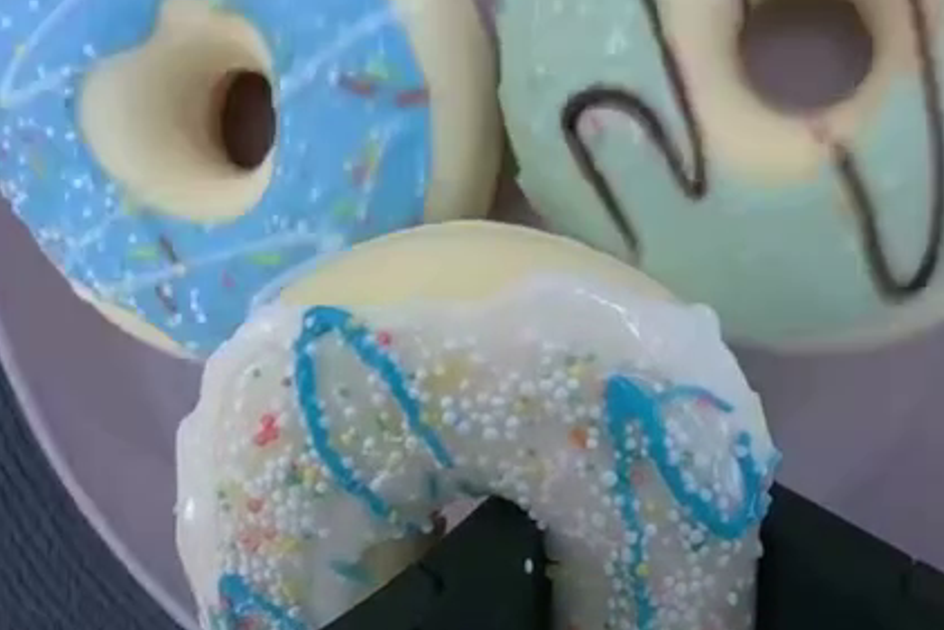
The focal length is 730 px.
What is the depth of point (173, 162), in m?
0.113
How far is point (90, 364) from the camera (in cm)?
15.8
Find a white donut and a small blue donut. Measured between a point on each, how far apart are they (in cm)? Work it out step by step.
White donut: at (514, 377), depth ≈ 8.0 cm
Small blue donut: at (359, 32), depth ≈ 9.7 cm
Offset across the image ≈ 5.1 cm
Depth offset = 9.7 − 8.0 = 1.7 cm
Distance = √(offset across the image² + depth offset²) = √(5.1² + 1.7²) = 5.4 cm
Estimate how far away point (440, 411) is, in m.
0.083
